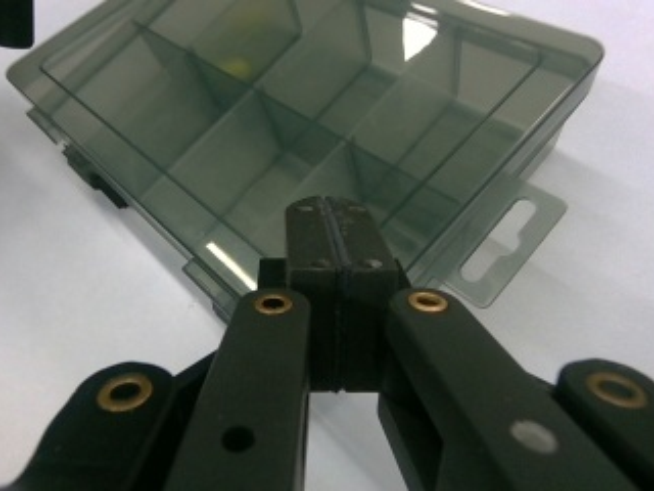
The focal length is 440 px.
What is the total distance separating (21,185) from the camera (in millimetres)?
244

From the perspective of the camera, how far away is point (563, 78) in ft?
0.49

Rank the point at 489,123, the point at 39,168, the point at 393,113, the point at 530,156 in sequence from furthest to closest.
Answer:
the point at 39,168 > the point at 489,123 > the point at 393,113 > the point at 530,156

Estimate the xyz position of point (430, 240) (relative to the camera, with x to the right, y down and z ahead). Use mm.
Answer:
(29, -1, 131)

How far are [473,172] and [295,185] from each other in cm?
8.5

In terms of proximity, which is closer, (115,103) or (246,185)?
(246,185)

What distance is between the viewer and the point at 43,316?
0.658 ft

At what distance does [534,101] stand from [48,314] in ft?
0.73

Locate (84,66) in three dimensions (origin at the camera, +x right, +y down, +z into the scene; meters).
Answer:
(-0.120, -0.089, 0.209)

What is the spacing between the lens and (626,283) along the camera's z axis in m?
0.16

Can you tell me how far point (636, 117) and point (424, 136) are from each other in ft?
0.26

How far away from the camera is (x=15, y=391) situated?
0.19 metres

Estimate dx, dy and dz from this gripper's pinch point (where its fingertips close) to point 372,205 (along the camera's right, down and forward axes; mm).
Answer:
(19, -25, 70)

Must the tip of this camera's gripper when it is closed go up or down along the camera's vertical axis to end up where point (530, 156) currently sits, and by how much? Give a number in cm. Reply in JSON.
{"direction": "up", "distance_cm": 3.6}

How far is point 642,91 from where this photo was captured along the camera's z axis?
7.38 inches

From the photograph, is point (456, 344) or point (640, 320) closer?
point (456, 344)

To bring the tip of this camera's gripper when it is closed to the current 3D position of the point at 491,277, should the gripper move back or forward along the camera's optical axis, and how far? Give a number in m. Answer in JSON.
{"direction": "forward", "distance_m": 0.018}

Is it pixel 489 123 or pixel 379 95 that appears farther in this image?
pixel 379 95

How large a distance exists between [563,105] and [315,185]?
8.1 cm

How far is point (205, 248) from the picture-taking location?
145 millimetres

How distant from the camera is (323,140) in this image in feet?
0.55

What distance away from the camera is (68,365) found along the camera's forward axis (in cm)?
18.6

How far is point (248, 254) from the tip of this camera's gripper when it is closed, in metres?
0.04

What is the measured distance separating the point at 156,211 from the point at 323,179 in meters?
0.06

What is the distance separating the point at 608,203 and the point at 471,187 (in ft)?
0.23

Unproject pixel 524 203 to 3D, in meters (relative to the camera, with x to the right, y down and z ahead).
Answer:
(0.060, -0.013, 0.140)

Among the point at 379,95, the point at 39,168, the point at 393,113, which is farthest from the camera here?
the point at 39,168
